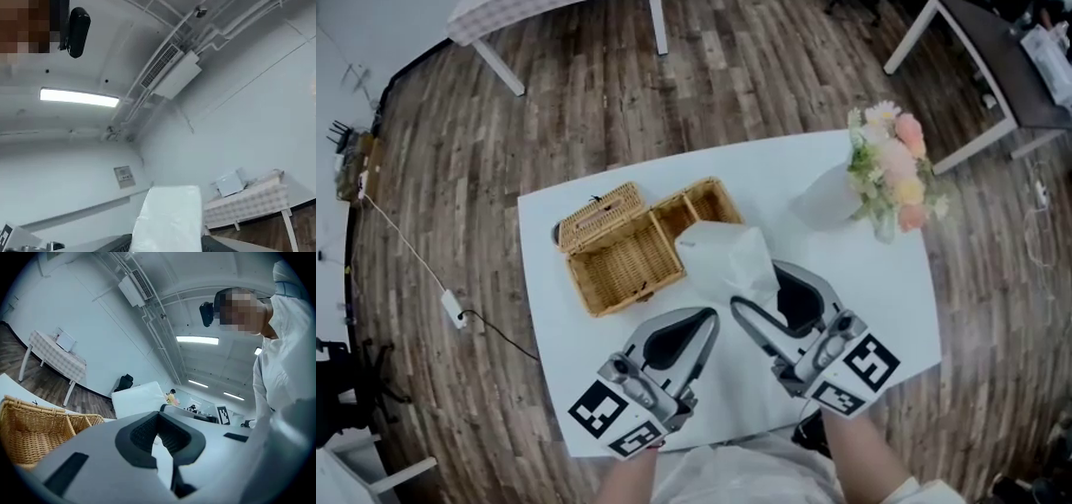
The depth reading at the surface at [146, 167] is 3.61 m.
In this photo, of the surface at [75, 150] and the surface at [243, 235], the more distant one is the surface at [75, 150].
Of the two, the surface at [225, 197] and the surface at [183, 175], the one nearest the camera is the surface at [225, 197].
